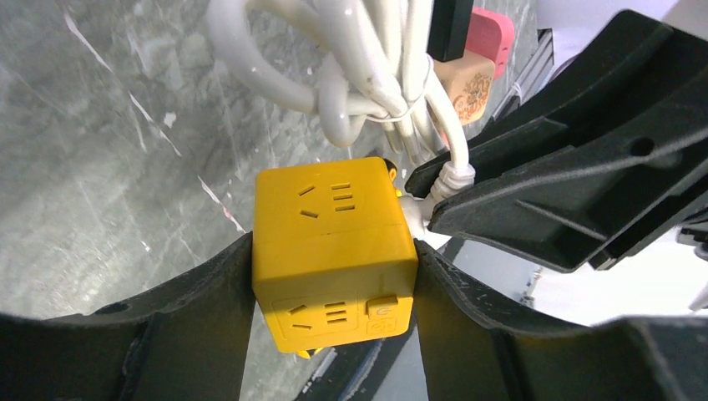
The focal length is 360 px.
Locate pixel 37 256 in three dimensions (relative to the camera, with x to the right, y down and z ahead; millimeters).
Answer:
(-153, 26, 173)

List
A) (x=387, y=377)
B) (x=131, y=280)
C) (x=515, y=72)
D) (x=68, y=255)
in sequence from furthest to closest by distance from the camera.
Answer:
(x=515, y=72) > (x=387, y=377) > (x=131, y=280) > (x=68, y=255)

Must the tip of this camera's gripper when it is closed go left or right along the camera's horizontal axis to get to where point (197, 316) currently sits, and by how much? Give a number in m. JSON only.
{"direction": "left", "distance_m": 0.031}

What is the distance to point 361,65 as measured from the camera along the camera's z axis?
9.6 cm

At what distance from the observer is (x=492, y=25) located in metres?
0.300

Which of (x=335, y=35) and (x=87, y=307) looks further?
(x=87, y=307)

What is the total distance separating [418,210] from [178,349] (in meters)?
0.107

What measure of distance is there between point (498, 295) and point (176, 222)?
194mm

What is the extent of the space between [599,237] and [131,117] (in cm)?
23.9

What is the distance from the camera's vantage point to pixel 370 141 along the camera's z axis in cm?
33.9

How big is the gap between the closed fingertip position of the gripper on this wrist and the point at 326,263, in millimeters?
28

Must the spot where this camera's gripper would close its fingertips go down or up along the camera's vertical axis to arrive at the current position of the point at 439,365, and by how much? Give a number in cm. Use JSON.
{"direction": "down", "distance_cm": 2.8}

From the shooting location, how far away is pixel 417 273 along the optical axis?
0.130 metres

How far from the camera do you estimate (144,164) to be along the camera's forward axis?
201 millimetres

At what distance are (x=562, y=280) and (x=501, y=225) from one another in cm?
93.8

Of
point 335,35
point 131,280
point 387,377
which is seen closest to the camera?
point 335,35

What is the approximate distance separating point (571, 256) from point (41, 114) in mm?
257

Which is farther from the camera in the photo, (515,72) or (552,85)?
(515,72)

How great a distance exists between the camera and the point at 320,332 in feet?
0.465

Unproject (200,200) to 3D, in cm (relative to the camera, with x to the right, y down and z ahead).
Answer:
(-9.7, -0.2, 22.8)

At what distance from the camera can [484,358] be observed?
66 millimetres

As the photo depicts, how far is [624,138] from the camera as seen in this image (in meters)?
0.136

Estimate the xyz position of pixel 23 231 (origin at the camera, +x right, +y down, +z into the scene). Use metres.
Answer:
(-0.155, 0.014, 0.168)

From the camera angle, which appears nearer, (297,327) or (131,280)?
(297,327)

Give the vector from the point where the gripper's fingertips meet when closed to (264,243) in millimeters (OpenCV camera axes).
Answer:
(-26, -3, -20)

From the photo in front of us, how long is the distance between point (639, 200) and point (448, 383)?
0.120 meters

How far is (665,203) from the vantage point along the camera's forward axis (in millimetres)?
152
